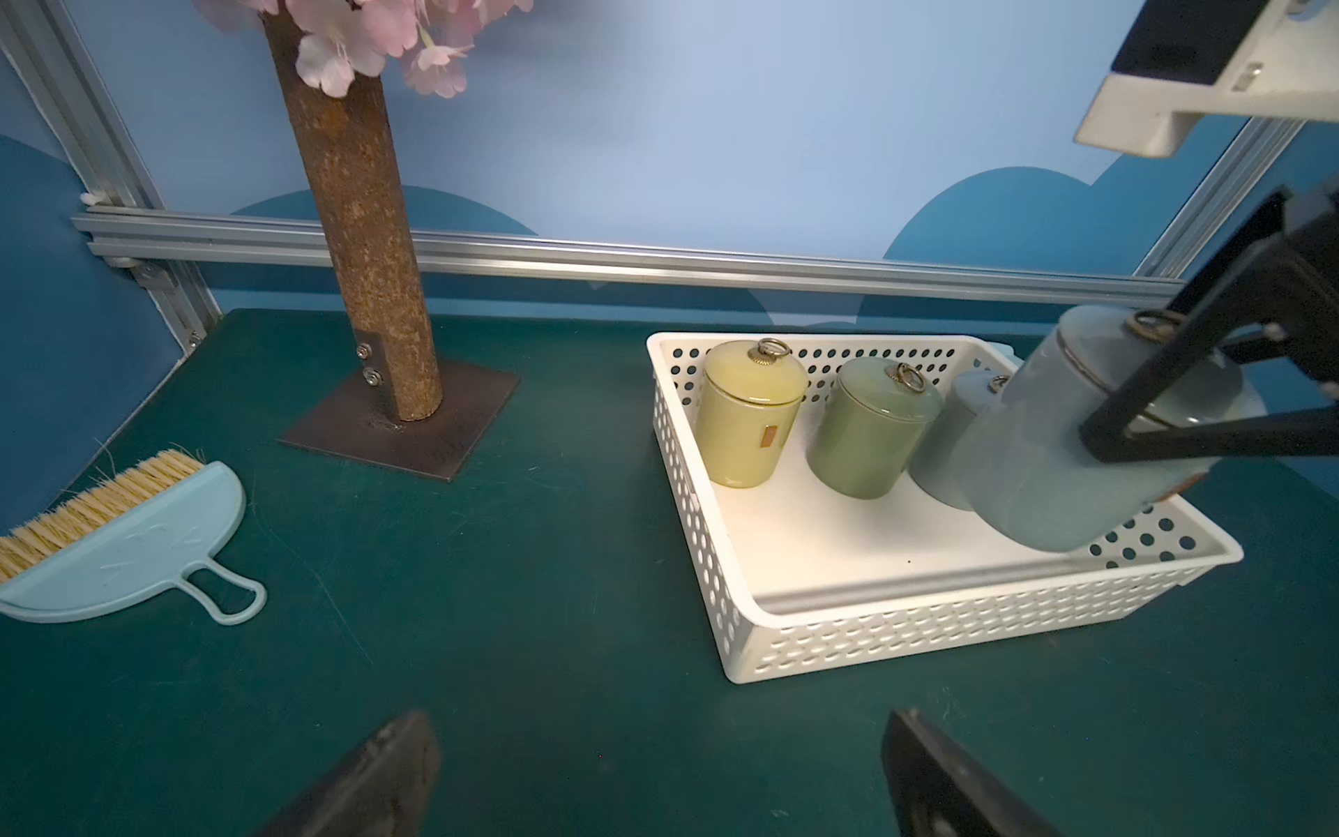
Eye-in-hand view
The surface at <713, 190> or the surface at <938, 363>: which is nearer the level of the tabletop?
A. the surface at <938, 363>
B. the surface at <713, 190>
A
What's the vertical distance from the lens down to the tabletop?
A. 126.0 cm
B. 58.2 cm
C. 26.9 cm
C
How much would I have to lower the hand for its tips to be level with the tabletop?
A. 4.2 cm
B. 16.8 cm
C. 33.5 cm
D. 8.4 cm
B
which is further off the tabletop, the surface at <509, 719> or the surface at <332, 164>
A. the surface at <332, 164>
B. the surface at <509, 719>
A
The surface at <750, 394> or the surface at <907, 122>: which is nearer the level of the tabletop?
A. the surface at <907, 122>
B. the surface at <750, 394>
B
